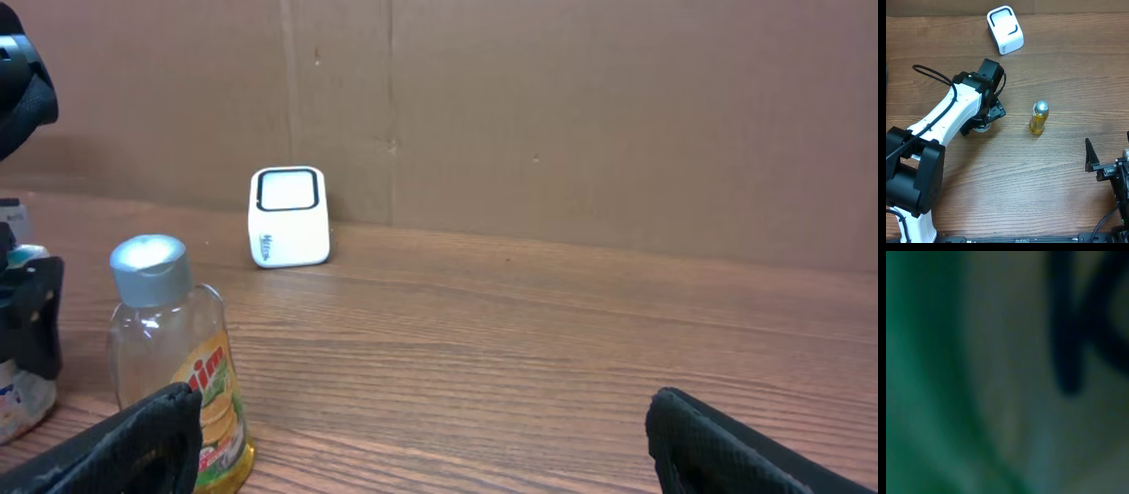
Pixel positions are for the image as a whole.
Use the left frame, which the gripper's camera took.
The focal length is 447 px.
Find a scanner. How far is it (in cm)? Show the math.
Pixel: (289, 217)
Opposite edges: (247, 220), (329, 213)
Size in the image = √((329 − 247)² + (220 − 213)²) = 82 px
Physical size ≈ 9.0 cm
Depth = focal length × physical size ÷ size in the image = 447 × 9.0 ÷ 82 = 49.1 cm
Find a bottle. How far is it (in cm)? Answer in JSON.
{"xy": [171, 358], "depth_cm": 21.6}
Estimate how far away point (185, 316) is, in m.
0.217
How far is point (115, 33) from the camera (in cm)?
61.3
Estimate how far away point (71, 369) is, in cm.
36.1
